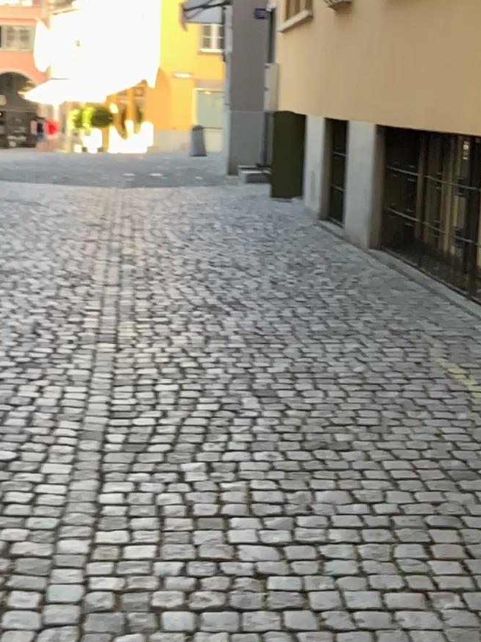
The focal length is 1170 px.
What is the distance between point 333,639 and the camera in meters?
2.77

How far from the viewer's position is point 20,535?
3349 millimetres

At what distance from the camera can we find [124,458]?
405cm

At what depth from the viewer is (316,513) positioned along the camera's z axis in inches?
140

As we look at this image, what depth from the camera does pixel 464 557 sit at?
128 inches

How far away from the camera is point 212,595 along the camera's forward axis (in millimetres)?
3001
